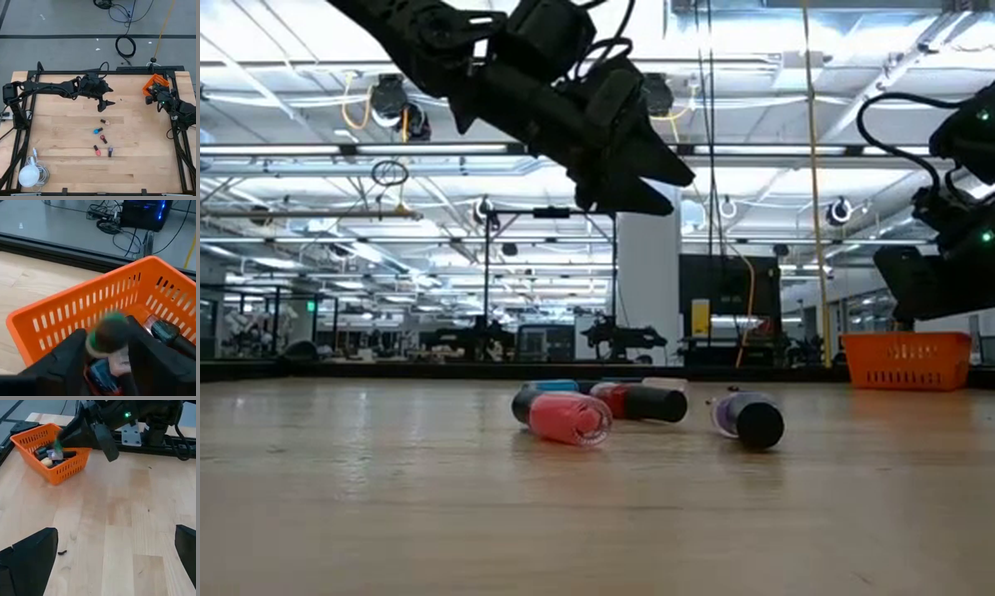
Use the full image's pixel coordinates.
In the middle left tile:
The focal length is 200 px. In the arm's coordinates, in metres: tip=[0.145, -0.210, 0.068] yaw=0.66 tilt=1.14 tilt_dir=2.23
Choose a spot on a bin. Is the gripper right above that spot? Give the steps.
Bin: at (167, 334)
Going straight down, the gripper lands at: (100, 373)
Error right in the picture ≈ 0.063 m
Error up in the picture ≈ 0.041 m
Picture right, in the arm's axes = (cos(yaw), sin(yaw)) = (cos(0.66), sin(0.66)) = (0.790, 0.613)
Picture up, in the arm's axes = (-sin(yaw), cos(yaw)) = (-0.613, 0.790)
Move = error right × picture right + error up × picture up = 0.063 × (0.790, 0.613) + 0.041 × (-0.613, 0.790) = (0.025, 0.071) m
New position = tip + move = (0.145, -0.210) + (0.025, 0.071) = (0.170, -0.139) m
Distance to move = √(0.025² + 0.071²) = 0.075 m
Lined up (within 0.02 m)? 0.075 ≥ 0.02, so no
